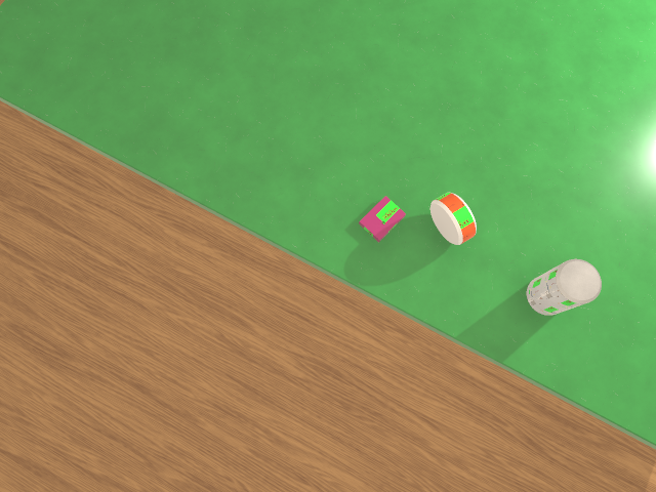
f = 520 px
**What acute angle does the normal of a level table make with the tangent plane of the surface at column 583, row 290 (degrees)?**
90

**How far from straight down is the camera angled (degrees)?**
16

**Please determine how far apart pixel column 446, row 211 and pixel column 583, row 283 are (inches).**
9

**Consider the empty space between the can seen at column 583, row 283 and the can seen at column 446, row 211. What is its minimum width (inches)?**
5

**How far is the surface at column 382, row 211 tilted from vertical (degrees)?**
90

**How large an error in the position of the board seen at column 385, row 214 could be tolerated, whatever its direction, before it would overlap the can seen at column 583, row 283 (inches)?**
9

